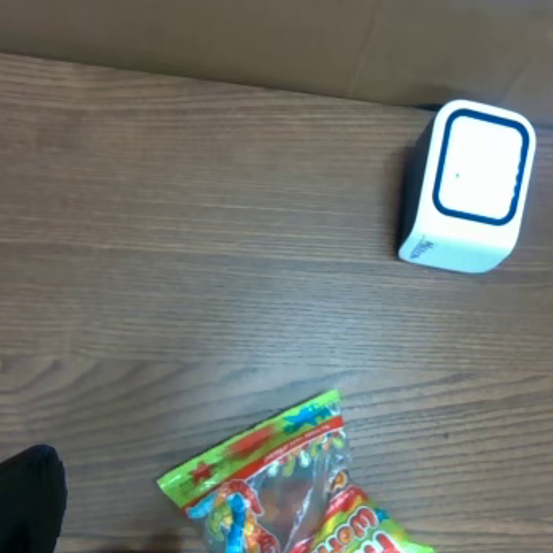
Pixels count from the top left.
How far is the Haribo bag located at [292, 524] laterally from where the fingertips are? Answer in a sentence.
The off-center distance of the Haribo bag located at [292, 524] from the gripper centerline is 2.7 cm to the left.

